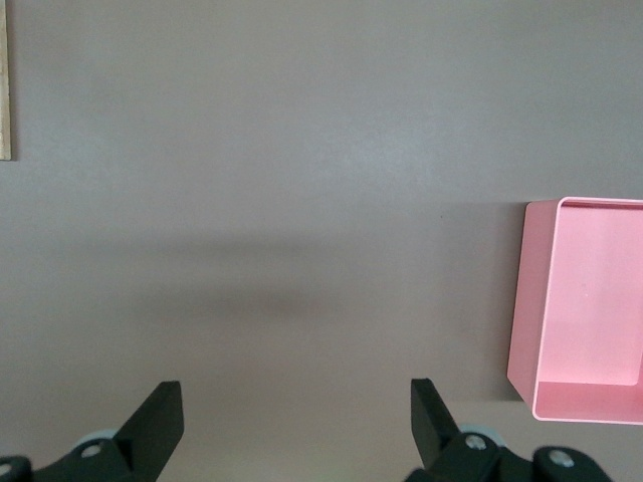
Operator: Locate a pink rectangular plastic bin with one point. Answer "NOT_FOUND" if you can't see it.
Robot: (584, 301)
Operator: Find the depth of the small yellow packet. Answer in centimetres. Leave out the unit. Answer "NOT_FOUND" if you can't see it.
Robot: NOT_FOUND
